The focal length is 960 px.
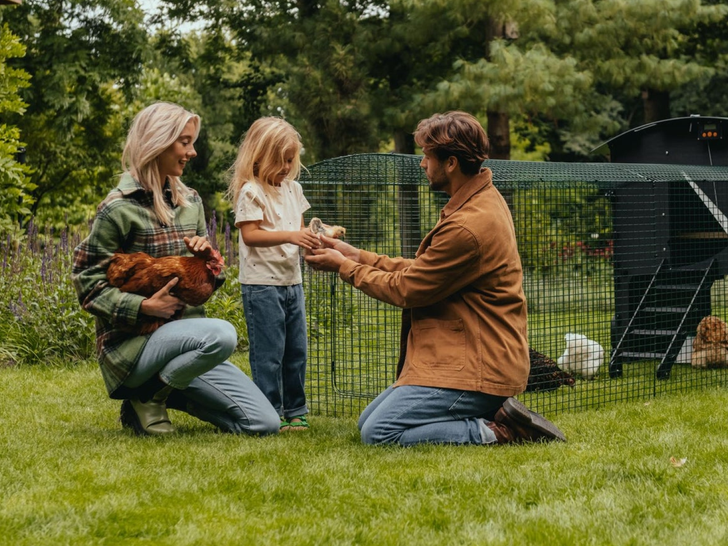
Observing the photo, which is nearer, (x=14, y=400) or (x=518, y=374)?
(x=518, y=374)

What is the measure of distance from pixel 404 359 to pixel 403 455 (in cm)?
63

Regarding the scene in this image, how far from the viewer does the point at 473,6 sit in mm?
13759

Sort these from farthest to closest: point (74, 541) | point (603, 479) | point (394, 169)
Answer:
point (394, 169), point (603, 479), point (74, 541)

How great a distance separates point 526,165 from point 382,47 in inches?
423

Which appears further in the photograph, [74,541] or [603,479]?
[603,479]

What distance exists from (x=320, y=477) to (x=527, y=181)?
2223mm

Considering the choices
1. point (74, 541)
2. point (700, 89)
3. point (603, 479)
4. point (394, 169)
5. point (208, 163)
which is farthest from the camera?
point (700, 89)

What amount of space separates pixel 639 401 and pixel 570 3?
1039cm

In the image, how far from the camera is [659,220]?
6755 millimetres

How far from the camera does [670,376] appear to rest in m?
6.43

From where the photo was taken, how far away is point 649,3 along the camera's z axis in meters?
14.4

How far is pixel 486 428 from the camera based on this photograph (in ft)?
13.6

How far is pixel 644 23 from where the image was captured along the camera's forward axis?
14769mm

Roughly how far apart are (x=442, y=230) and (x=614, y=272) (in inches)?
115

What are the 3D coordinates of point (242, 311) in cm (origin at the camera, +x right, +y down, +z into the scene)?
(-97, 31, 767)

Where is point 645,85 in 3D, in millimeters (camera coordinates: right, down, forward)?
(4986, -3317, 16941)

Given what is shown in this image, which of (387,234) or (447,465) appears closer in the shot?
(447,465)

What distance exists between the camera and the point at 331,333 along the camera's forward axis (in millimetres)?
5172

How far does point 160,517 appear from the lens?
3017mm

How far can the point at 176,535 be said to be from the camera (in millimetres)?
2853

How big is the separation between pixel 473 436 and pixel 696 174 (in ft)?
9.82

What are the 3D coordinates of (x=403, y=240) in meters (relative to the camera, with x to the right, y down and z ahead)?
(0.27, -0.22, 6.44)
